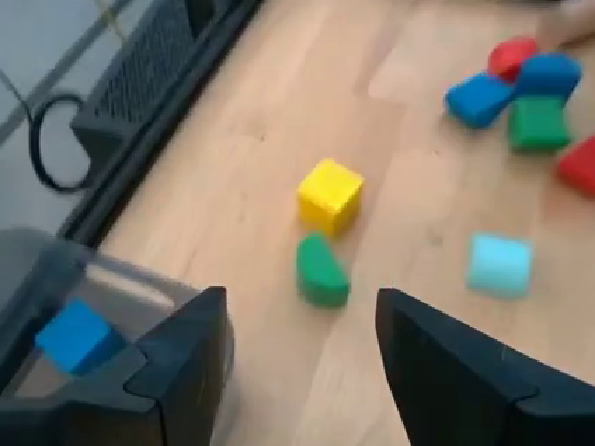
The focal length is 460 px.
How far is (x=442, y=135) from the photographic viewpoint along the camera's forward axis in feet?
1.106

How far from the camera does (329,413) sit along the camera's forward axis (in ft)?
0.774

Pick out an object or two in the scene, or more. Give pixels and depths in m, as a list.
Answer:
- green half-round block (323, 271): 0.247 m
- blue block (77, 335): 0.223 m
- yellow cube (330, 194): 0.274 m
- cyan block (498, 264): 0.263 m
- grey bin (18, 282): 0.230 m

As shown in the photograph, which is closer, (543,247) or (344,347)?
(344,347)

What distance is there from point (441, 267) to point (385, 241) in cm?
3.6

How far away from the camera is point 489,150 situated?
1.080ft

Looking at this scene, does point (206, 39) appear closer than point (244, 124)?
No

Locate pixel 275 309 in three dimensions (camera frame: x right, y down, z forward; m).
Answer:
(-0.013, 0.051, 0.267)

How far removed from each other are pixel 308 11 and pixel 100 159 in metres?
0.515

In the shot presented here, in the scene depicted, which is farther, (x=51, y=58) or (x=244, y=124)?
(x=51, y=58)

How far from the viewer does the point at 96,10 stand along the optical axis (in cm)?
189.4

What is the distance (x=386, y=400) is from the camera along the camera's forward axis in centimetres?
23.9

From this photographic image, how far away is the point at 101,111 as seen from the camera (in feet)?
2.421

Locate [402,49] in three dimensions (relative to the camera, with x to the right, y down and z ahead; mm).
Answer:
(86, -143, 388)

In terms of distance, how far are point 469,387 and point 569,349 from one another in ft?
0.737

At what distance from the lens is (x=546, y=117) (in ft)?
1.043

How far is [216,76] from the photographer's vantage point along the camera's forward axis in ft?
1.233
